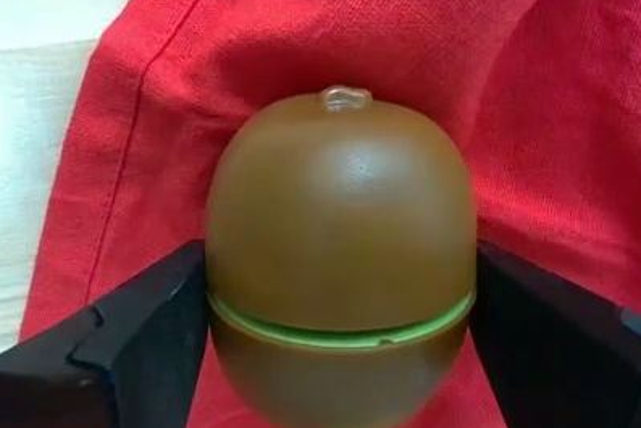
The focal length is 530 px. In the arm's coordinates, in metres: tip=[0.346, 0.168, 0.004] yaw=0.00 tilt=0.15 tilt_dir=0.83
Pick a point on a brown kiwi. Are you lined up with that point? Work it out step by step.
Brown kiwi: pixel (339, 276)
Going straight down, the gripper lands at: (347, 267)
Gap right in the image ≈ -0.007 m
Gap up in the image ≈ 0.010 m
Image right, in the arm's axes = (cos(yaw), sin(yaw)) = (cos(0.00), sin(0.00)) = (1.000, 0.000)
Image up, in the arm's axes = (-sin(yaw), cos(yaw)) = (0.000, 1.000)
Move = gap right · image right + gap up · image up = -0.007 · (1.000, 0.000) + 0.010 · (0.000, 1.000) = (-0.007, 0.010) m
Target = tip + move = (0.346, 0.168) + (-0.007, 0.010) = (0.339, 0.178) m
Distance to move = √((-0.007)² + 0.010²) = 0.012 m
Lined up (within 0.02 m)? 0.012 < 0.02, so yes
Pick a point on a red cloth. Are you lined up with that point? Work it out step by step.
Red cloth: pixel (554, 75)
Going straight down, the gripper lands at: (347, 267)
Gap right in the image ≈ 0.044 m
Gap up in the image ≈ 0.039 m
Image right, in the arm's axes = (cos(yaw), sin(yaw)) = (cos(0.00), sin(0.00)) = (1.000, 0.000)
Image up, in the arm's axes = (-sin(yaw), cos(yaw)) = (0.000, 1.000)
Move = gap right · image right + gap up · image up = 0.044 · (1.000, 0.000) + 0.039 · (0.000, 1.000) = (0.044, 0.039) m
Target = tip + move = (0.346, 0.168) + (0.044, 0.039) = (0.390, 0.207) m
Distance to move = √(0.044² + 0.039²) = 0.059 m
Lined up (within 0.02 m)? 0.059 ≥ 0.02, so no
